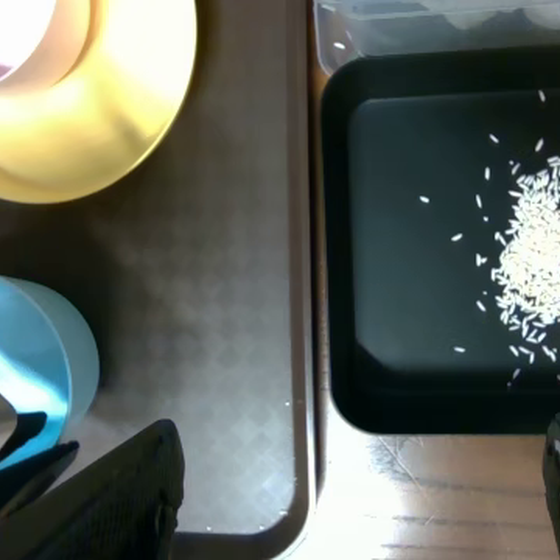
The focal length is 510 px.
To be in line with the round yellow plate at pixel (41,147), the fingertips should slide 7.3 in left.
To be in line with the black tray at pixel (411,106), the fingertips should slide 1.2 in right.
Seen from the wrist camera, the black tray at pixel (411,106) sits off the gripper axis vertically, at 1.6 in up.
